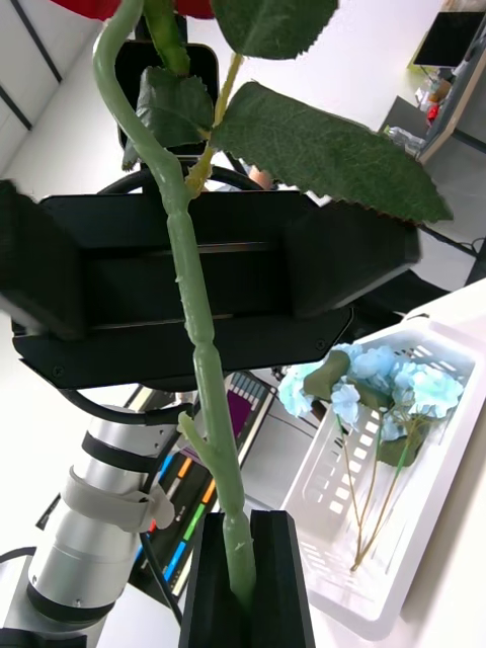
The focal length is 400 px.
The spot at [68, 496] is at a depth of 287mm.
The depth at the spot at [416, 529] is 434mm.
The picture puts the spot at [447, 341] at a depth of 496mm.
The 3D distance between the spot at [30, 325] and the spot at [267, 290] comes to 74mm.
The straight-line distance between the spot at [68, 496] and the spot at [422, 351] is 482mm.
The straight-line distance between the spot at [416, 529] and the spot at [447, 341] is 223mm.
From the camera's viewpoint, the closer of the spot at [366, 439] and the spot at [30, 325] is the spot at [30, 325].
